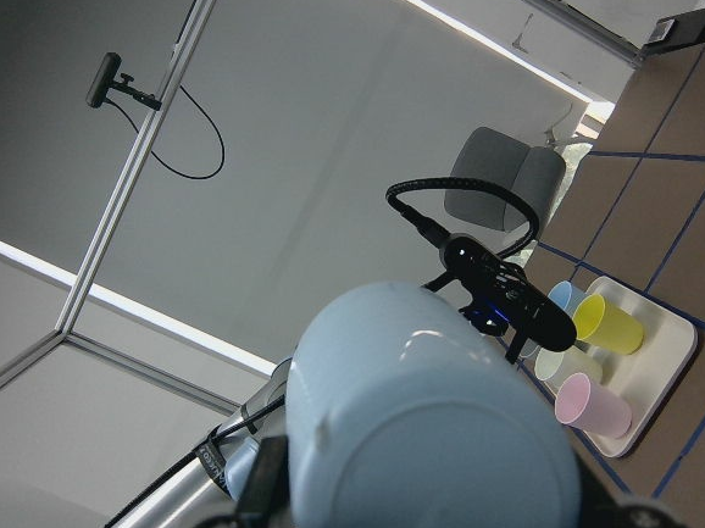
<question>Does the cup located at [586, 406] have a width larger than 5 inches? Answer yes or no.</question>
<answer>no</answer>
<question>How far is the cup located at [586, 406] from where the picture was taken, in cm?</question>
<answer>77 centimeters</answer>
